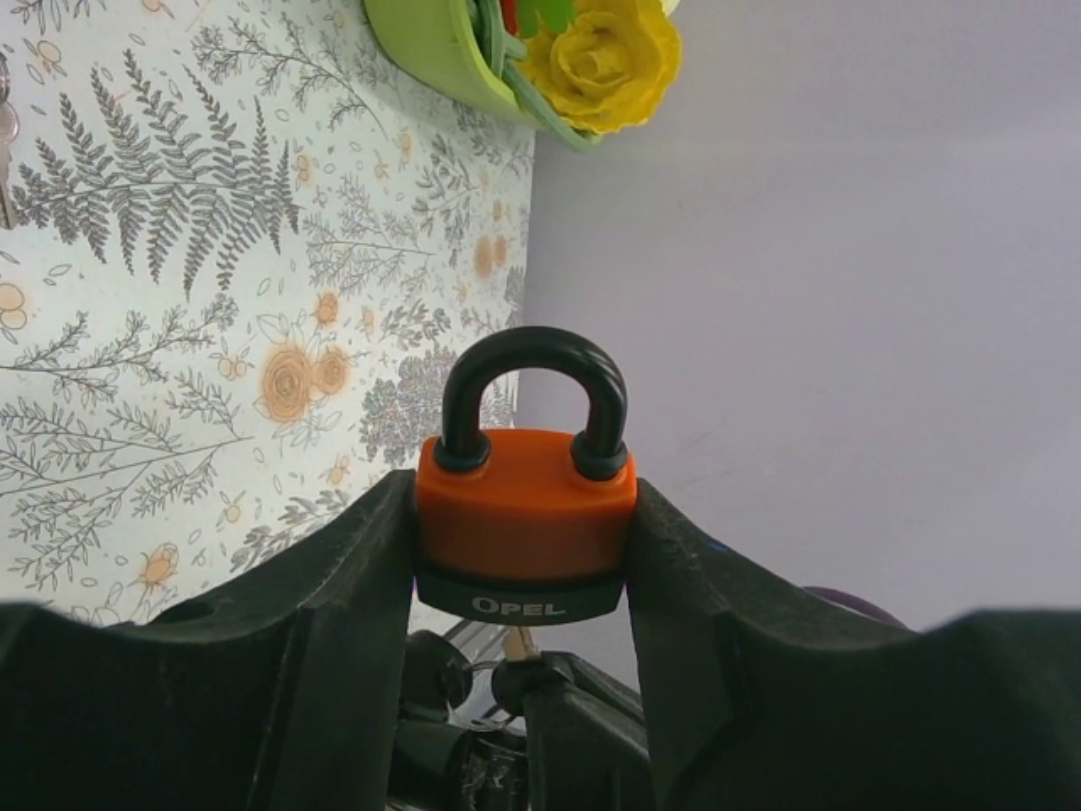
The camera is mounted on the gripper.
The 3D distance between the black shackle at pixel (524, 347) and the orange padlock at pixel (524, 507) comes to three centimetres.
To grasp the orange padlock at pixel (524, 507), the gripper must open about four centimetres.
